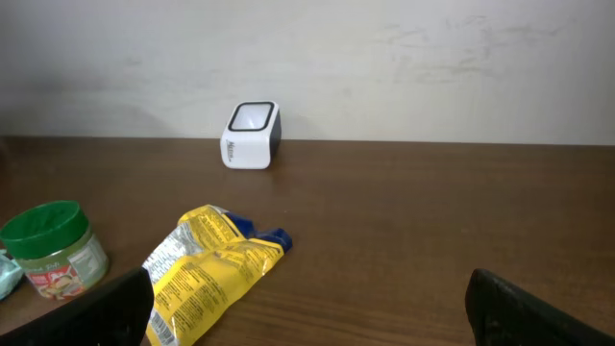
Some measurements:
### If a divider is placed between the green lid and the yellow packet seen at (x=212, y=259), on which side of it in the image does the yellow packet seen at (x=212, y=259) end up, left or right?
a) left
b) right
b

### If the arm adds an item to the left end of the row formed by the yellow packet seen at (x=212, y=259) and the green lid, which one does it go next to, the yellow packet seen at (x=212, y=259) or the green lid?
a) the green lid
b) the yellow packet
a

